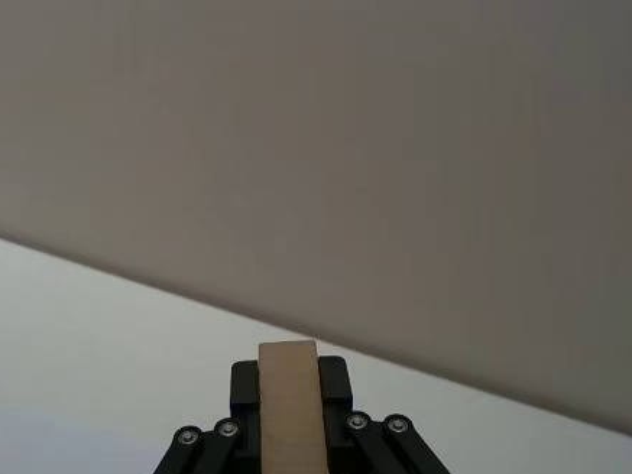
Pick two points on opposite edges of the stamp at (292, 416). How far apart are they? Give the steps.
Actual span ~ 1.6 cm
Edges: (261, 419), (323, 415)
Span in the image = sqrt((323 - 261)**2 + (419 - 415)**2) = 62 px
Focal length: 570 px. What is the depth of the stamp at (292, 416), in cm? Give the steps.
Distance = focal length * actual span / span in the image = 570 * 1.6 / 62 = 14.7 cm
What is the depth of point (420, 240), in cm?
39.4
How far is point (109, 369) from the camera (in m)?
0.366
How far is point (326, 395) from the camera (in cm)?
15.0
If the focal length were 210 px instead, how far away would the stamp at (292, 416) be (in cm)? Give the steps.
Distance = focal length * actual span / span in the image = 210 * 1.6 / 62 = 5.4 cm
